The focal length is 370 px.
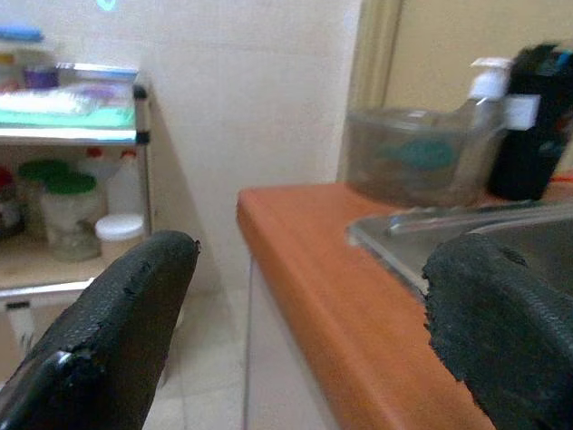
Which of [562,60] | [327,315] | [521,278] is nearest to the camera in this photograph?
[521,278]

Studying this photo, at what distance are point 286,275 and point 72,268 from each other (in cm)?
79.1

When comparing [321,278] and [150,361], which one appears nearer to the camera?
[150,361]

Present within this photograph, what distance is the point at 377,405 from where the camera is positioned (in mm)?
171

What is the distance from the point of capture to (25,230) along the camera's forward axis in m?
0.976

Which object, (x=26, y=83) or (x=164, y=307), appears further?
(x=26, y=83)

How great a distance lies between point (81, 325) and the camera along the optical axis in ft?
0.198

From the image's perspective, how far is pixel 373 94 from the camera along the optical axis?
111.4 cm

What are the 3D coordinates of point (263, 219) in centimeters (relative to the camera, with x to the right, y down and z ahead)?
(-2.2, 0.4, 34.7)

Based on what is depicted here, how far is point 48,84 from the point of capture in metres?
0.872

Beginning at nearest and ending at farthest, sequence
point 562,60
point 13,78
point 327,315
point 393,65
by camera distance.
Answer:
point 327,315, point 562,60, point 13,78, point 393,65

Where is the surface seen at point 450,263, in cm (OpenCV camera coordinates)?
(3.8, 1.1, 8.6)

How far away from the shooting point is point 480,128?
395 millimetres

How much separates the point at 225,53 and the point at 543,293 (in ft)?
3.663

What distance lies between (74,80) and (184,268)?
105.8cm

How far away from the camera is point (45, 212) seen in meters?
0.895

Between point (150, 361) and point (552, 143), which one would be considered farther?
point (552, 143)

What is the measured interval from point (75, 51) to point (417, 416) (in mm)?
1105

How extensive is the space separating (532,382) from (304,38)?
3.863 feet

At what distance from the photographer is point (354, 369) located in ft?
0.623

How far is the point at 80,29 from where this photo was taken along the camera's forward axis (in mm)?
920

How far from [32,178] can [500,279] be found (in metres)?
1.082

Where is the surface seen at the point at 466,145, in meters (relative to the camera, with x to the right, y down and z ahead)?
(0.187, -0.072, 0.379)
